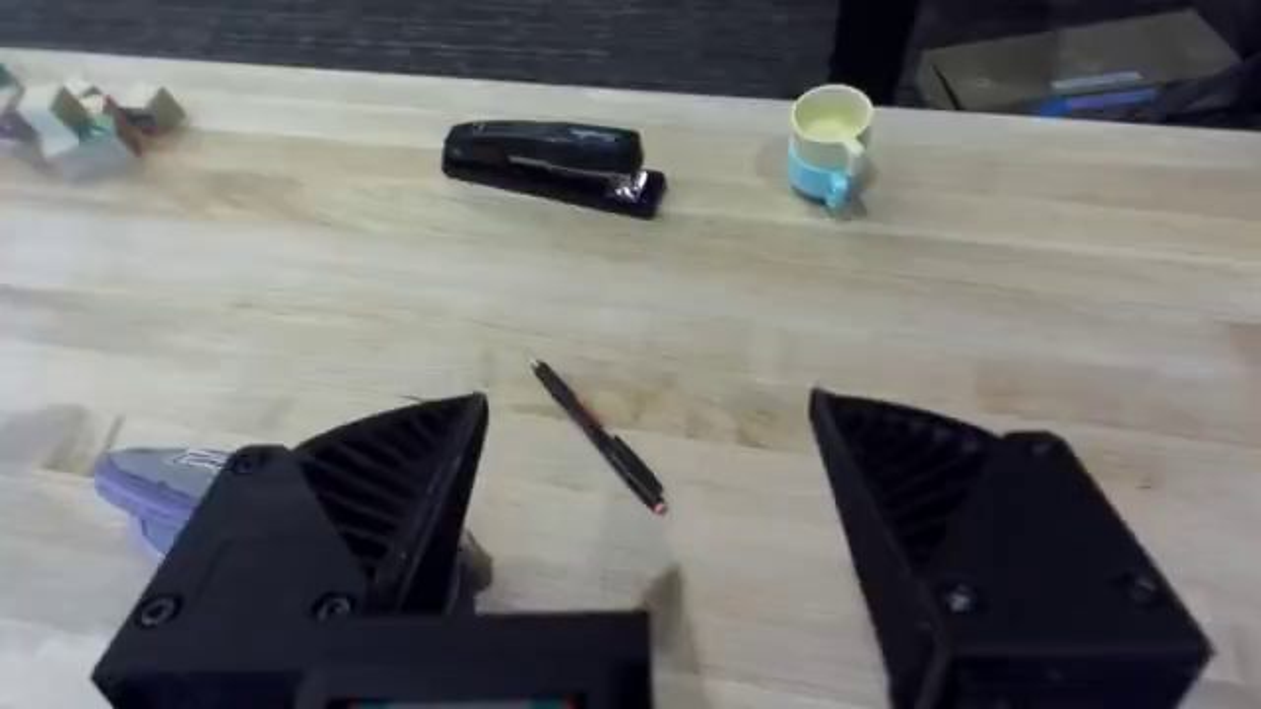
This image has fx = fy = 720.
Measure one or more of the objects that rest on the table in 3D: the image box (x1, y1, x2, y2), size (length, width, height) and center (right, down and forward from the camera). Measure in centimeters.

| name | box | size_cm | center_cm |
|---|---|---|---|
| blue cup | [788, 146, 853, 209] | [5.6, 1.3, 4.3] | [13.6, -12.4, 52.9] |
| black stapler | [443, 120, 666, 219] | [17.7, 3.6, 6.1] | [-6.4, -14.9, 55.4] |

